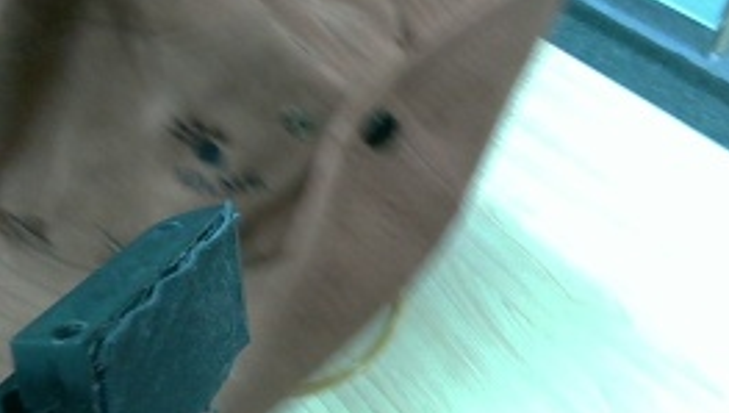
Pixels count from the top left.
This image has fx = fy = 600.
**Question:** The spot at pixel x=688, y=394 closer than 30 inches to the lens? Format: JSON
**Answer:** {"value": true}

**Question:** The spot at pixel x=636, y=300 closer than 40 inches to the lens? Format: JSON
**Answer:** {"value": true}

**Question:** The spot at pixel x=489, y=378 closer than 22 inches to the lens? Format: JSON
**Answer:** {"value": true}

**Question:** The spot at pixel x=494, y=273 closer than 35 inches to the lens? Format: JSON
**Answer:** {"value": true}

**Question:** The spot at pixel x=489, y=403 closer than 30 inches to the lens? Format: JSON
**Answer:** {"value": true}

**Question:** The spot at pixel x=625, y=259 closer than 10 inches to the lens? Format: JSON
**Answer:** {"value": false}

